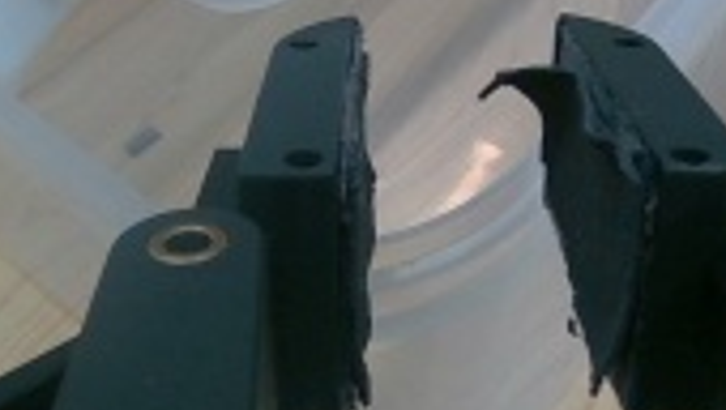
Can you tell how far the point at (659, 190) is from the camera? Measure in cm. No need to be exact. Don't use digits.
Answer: eight centimetres
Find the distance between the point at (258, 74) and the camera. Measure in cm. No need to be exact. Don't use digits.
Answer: twenty-eight centimetres
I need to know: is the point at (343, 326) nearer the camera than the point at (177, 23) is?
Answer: yes
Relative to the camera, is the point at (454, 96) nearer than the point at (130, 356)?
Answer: no
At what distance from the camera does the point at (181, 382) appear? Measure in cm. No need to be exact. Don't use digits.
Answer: six centimetres
